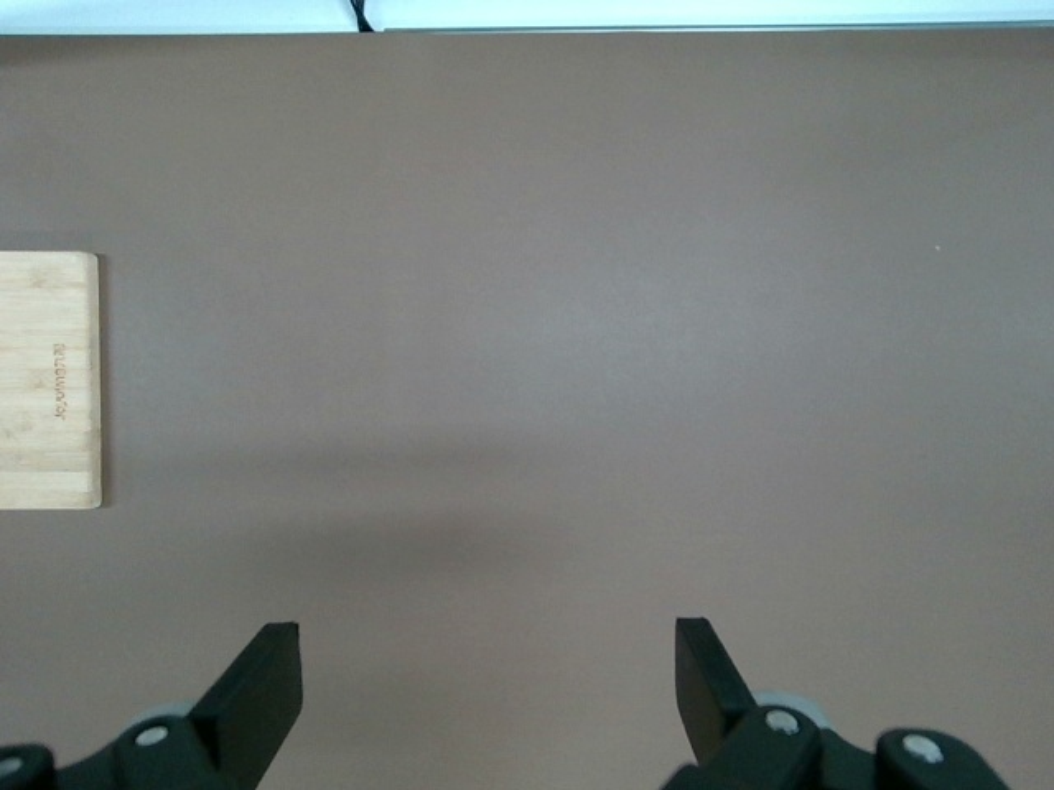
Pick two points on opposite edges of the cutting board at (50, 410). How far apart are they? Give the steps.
True span ≈ 23.5 cm
Opposite edges: (50, 252), (50, 507)
Span in pixels = 507 - 252 = 255 px
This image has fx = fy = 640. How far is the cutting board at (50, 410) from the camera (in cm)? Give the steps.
Depth = focal length · true span / span in pixels = 640 · 23.5 / 255 = 59.0 cm
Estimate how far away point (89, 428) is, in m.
0.584
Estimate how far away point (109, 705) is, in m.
0.610
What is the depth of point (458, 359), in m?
0.597
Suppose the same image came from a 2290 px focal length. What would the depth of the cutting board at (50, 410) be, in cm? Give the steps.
Depth = focal length · true span / span in pixels = 2290 · 23.5 / 255 = 211.0 cm
